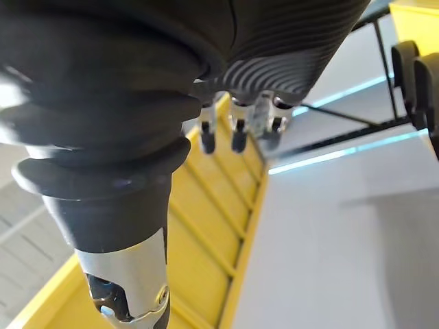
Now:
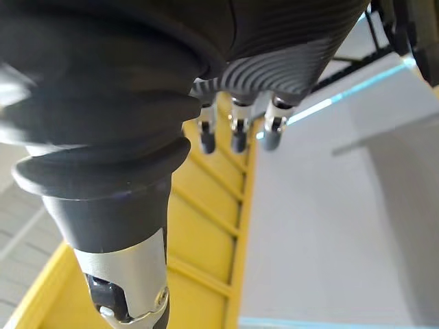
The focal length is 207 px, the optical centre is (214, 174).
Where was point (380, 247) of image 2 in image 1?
[377, 312]
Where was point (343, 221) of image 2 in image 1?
[343, 277]
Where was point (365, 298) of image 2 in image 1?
out of view
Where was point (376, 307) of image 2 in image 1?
out of view
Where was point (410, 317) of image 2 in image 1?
out of view
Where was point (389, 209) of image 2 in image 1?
[391, 274]
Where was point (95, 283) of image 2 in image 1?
on the gripper
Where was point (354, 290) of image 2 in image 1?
out of view
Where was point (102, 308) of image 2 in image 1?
on the gripper
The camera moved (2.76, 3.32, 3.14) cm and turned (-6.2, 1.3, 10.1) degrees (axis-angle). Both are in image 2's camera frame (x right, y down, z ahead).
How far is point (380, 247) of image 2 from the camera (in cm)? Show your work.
Match in image 1: (377, 312)
Lens distortion: small
Corrected for the turn = (377, 312) rotated by (6.2, -1.3, -10.1) degrees = (379, 252)
Shift in y = 252 - 247 = 5 px, too small to triangulate
Depth by eye ~ 66.2 cm
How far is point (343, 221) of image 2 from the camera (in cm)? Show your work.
Match in image 1: (343, 277)
Lens distortion: small
Corrected for the turn = (343, 277) rotated by (6.2, -1.3, -10.1) degrees = (345, 227)
Shift in y = 227 - 221 = 6 px, too small to triangulate
Depth by eye ~ 78.3 cm
